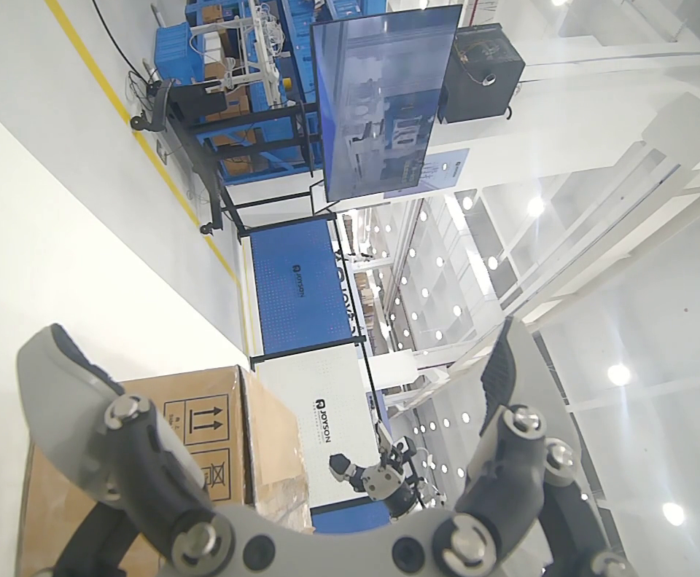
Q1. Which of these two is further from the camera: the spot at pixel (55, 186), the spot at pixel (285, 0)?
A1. the spot at pixel (285, 0)

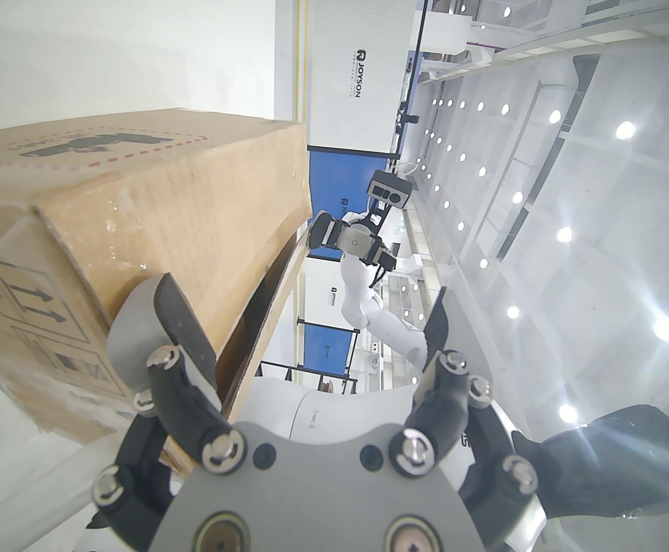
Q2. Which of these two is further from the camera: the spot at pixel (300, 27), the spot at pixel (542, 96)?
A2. the spot at pixel (542, 96)

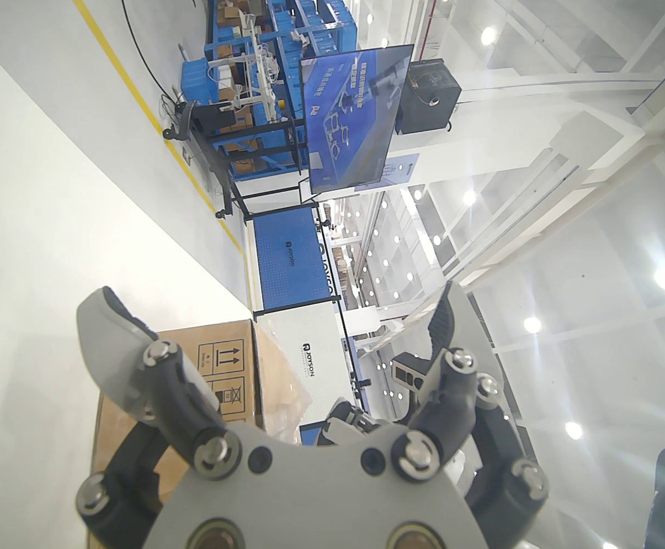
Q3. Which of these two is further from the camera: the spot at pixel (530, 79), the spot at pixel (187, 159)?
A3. the spot at pixel (530, 79)

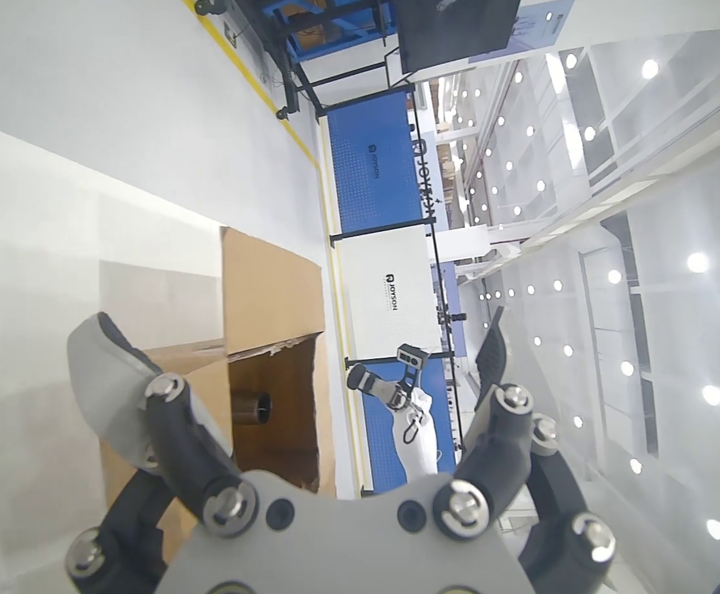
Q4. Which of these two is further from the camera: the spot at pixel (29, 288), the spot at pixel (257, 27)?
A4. the spot at pixel (257, 27)

